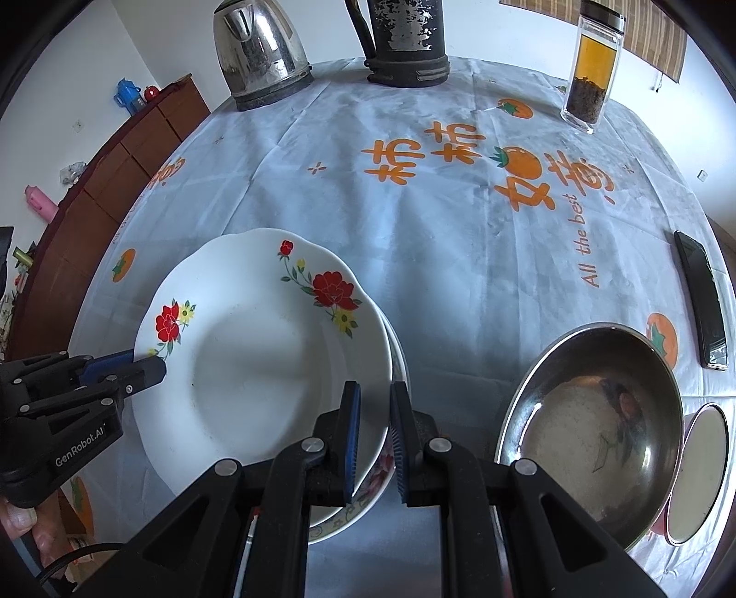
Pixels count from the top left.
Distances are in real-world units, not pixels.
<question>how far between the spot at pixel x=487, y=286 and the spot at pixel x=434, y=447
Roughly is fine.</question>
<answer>139 millimeters.</answer>
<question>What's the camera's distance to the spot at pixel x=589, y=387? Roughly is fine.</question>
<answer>118 millimeters.</answer>
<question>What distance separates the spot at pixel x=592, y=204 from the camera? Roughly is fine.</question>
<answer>199 millimeters.</answer>
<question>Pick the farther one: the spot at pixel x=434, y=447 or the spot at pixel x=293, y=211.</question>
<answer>The spot at pixel x=293, y=211.</answer>
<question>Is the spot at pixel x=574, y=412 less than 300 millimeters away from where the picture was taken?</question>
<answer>Yes.</answer>
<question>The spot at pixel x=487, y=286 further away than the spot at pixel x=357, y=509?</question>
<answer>Yes.</answer>
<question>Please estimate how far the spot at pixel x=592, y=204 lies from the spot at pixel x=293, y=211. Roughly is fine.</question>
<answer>293 millimeters.</answer>
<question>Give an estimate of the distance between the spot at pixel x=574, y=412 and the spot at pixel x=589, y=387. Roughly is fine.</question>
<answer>18 millimeters.</answer>
